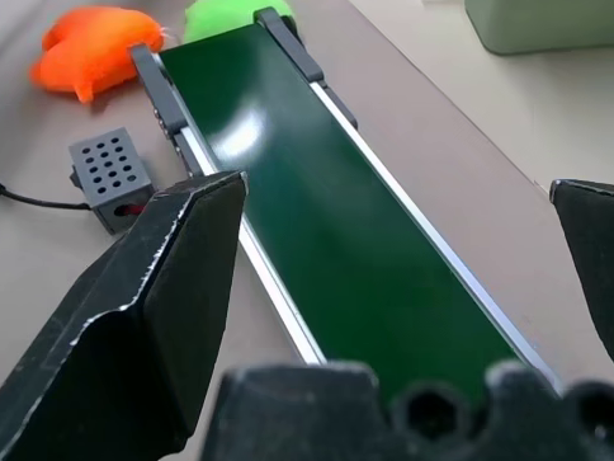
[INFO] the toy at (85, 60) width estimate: 0.09 meters
